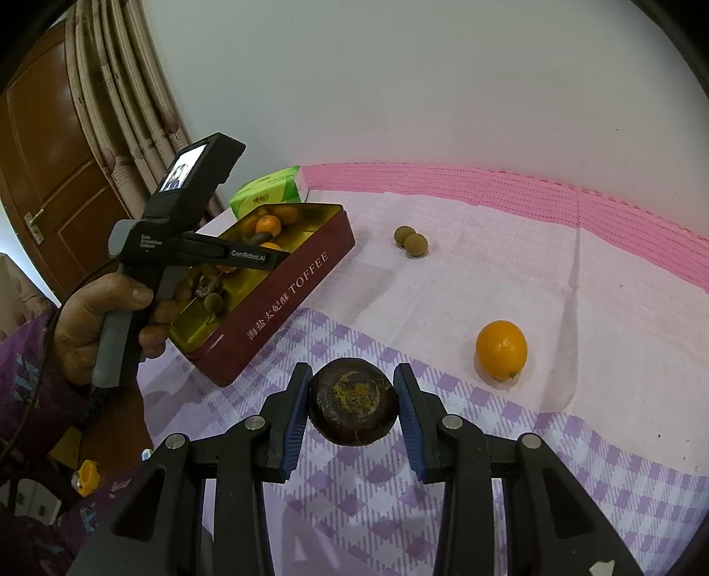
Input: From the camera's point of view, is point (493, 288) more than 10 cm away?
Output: yes
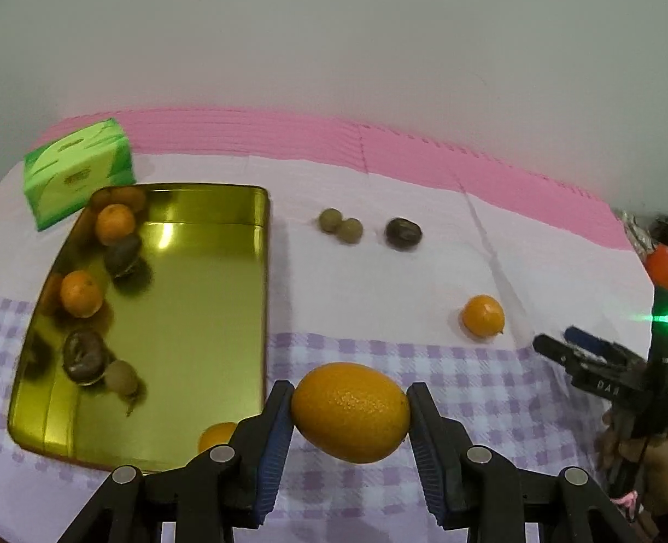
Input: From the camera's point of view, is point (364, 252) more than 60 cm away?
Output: no
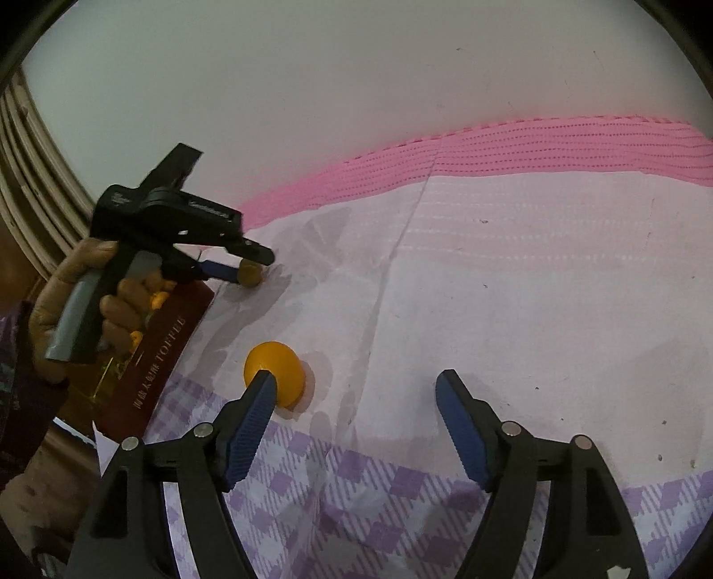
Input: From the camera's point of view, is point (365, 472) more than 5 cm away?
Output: yes
